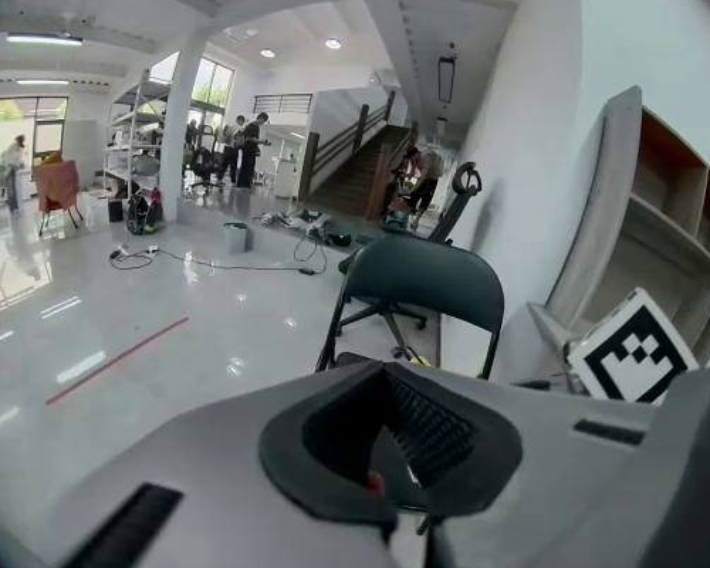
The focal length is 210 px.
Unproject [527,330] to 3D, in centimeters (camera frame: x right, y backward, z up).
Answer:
(49.0, -50.1, -14.7)

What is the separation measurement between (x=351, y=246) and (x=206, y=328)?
4.315 ft

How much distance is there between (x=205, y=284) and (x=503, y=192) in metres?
2.051

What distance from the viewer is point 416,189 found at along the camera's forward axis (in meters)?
3.534

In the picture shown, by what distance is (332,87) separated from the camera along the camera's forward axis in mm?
3189

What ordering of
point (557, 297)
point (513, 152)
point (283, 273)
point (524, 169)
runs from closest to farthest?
point (557, 297) → point (524, 169) → point (513, 152) → point (283, 273)

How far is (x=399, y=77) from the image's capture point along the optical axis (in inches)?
96.80

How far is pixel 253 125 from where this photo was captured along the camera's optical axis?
10.376ft

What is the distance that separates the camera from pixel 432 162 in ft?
11.372

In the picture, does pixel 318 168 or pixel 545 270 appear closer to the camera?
pixel 545 270

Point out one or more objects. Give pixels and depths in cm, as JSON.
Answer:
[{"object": "chair", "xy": [418, 283], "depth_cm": 54.2}]

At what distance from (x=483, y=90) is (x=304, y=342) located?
12.218ft

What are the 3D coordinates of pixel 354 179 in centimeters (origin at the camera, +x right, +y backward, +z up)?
(-5.1, -410.0, 214.3)

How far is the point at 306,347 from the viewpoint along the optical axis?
4.044 ft

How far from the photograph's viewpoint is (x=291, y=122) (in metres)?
3.513

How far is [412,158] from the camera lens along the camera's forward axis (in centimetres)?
350.7

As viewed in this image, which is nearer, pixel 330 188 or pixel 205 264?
pixel 205 264

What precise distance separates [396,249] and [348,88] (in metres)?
4.765
